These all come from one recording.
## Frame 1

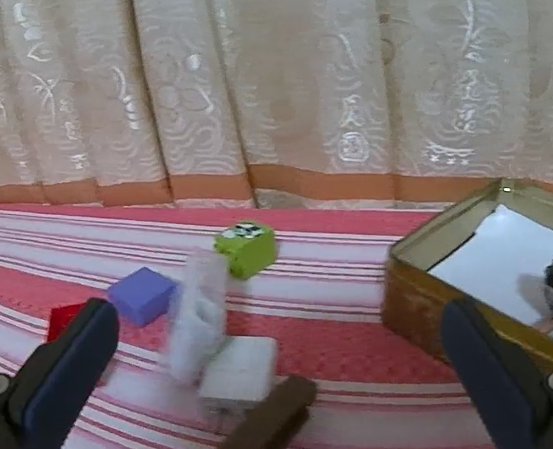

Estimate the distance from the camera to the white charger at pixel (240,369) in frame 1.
About 19.9 centimetres.
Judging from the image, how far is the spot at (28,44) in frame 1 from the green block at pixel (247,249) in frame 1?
About 36.0 centimetres.
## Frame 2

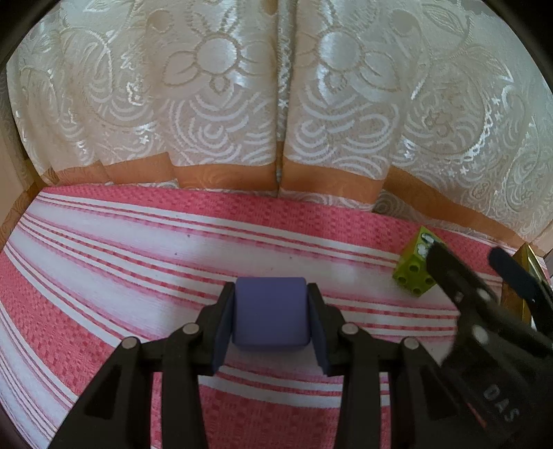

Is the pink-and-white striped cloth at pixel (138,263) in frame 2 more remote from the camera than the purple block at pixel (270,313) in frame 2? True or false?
True.
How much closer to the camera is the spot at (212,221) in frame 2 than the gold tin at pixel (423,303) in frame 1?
4.9 centimetres.
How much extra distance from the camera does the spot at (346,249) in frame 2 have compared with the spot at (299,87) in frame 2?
About 5.5 centimetres.
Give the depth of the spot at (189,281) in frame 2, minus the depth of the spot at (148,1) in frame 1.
-17.5 centimetres.
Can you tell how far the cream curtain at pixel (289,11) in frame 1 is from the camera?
About 32.5 centimetres.
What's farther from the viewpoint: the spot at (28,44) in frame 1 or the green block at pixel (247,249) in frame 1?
The spot at (28,44) in frame 1.
